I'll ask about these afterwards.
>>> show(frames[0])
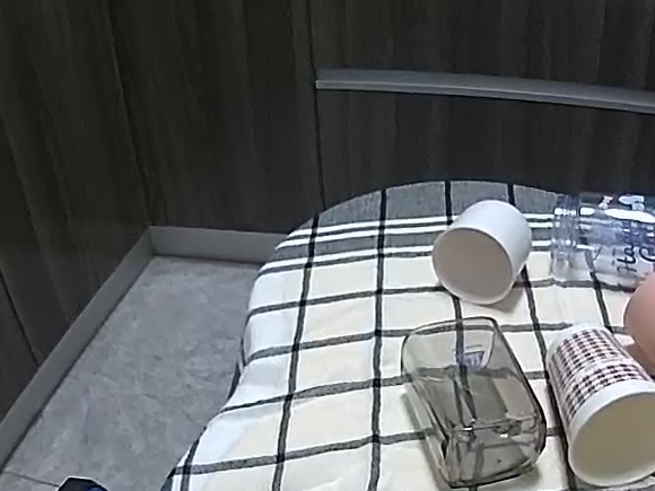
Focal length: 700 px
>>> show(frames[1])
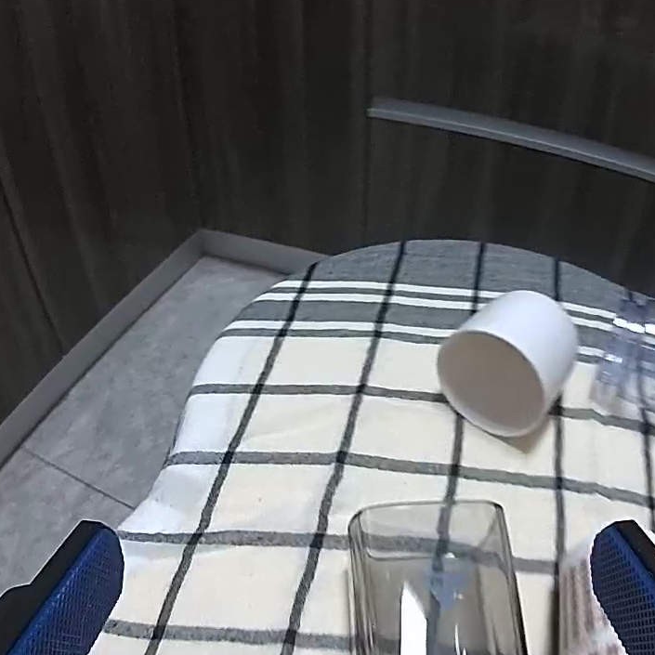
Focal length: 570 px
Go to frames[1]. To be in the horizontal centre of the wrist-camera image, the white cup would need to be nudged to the left.
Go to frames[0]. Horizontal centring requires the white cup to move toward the left.
